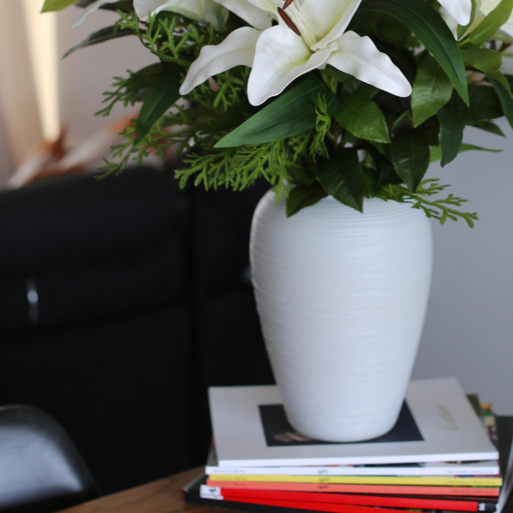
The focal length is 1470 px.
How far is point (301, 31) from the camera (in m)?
1.105
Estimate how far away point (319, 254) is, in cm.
118.2
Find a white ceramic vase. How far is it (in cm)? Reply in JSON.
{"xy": [341, 310], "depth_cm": 118.1}
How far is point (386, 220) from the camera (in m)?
1.192
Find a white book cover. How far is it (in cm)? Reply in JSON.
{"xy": [404, 444], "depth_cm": 121.0}
